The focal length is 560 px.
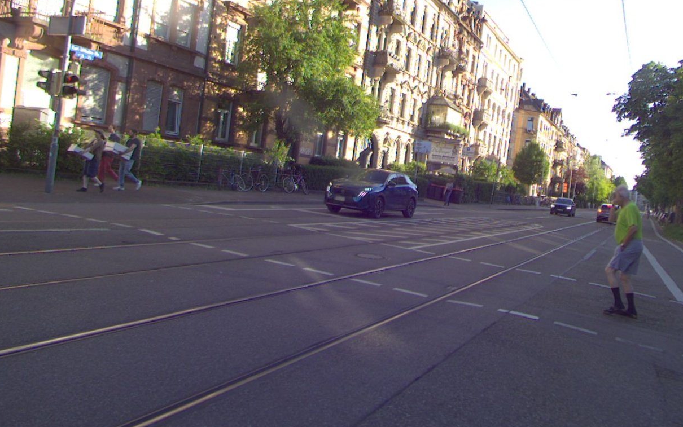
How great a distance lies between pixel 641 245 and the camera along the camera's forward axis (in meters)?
7.17

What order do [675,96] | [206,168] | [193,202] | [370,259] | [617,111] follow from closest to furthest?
[370,259]
[193,202]
[206,168]
[675,96]
[617,111]

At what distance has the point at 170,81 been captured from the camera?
24.9 meters

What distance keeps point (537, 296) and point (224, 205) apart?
39.6 feet

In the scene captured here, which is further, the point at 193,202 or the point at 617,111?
the point at 617,111

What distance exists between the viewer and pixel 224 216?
15371mm

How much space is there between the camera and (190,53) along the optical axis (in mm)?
25710

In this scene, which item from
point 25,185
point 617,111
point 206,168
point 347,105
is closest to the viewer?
point 25,185

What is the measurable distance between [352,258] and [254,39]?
18000 mm

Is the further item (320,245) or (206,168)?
(206,168)

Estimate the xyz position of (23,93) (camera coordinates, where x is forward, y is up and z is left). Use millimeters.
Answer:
(20225, 3899, 10514)

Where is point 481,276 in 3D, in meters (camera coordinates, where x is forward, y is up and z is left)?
(9.83, -1.10, -2.52)

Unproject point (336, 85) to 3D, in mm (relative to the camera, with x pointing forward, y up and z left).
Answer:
(24197, 5364, 178)

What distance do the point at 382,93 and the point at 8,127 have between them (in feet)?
87.6

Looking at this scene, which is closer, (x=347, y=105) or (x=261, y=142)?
(x=347, y=105)

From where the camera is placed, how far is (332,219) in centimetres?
1818

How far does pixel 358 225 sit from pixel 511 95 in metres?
65.4

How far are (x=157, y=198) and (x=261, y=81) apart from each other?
46.4ft

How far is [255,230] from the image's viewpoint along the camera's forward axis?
1255 centimetres

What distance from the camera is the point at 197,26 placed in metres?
25.7

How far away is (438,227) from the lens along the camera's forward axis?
20305 mm

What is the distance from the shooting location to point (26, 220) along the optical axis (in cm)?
1062

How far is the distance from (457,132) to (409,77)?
24.6 feet
